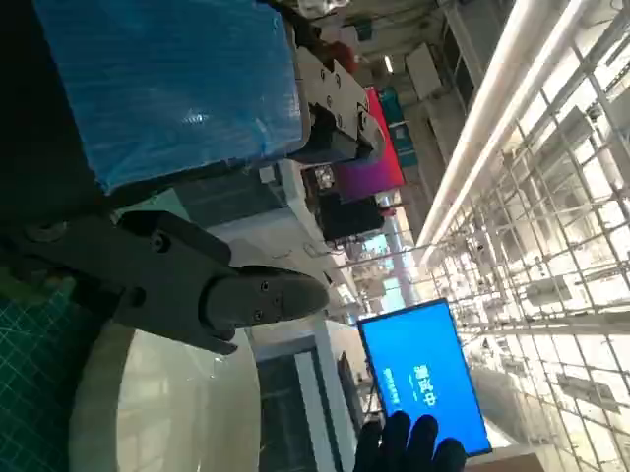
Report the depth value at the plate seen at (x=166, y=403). It's 0.35m away.
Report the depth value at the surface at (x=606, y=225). It's 3.44m away.
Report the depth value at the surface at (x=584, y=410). It's 4.32m away.
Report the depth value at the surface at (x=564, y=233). It's 3.98m away.
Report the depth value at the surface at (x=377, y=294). It's 5.36m away.
